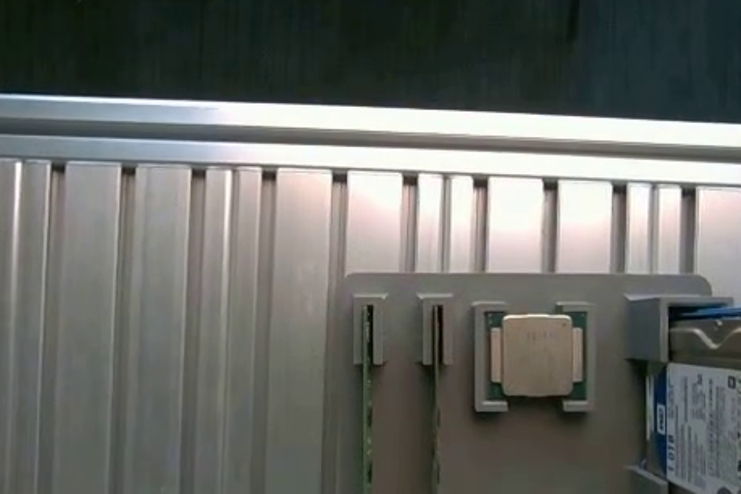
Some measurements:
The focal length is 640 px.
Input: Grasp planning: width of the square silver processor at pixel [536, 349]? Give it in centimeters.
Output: Around 4.0 cm.
